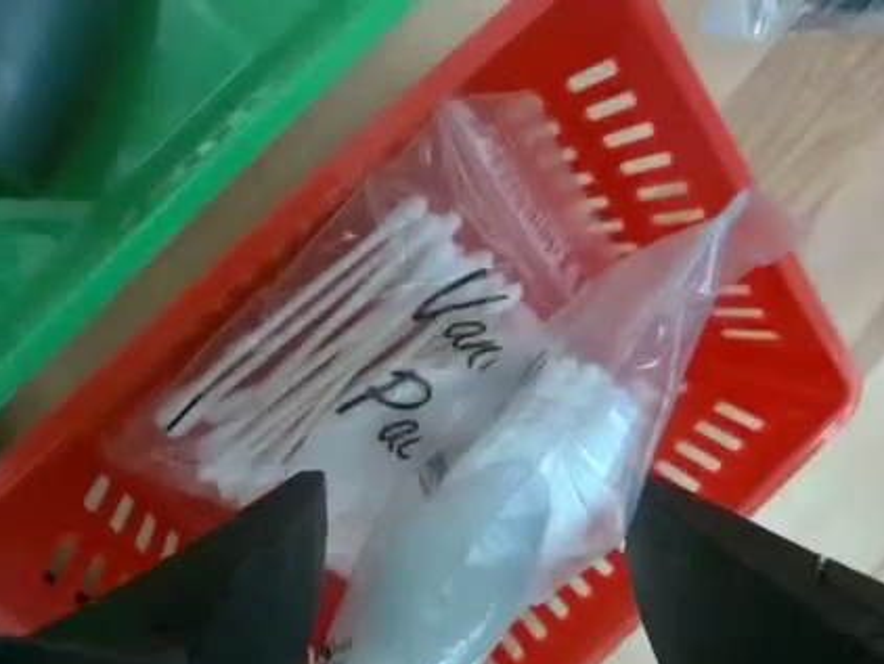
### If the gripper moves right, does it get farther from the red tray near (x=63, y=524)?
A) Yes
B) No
A

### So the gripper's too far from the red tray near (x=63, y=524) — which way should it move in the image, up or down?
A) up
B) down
B

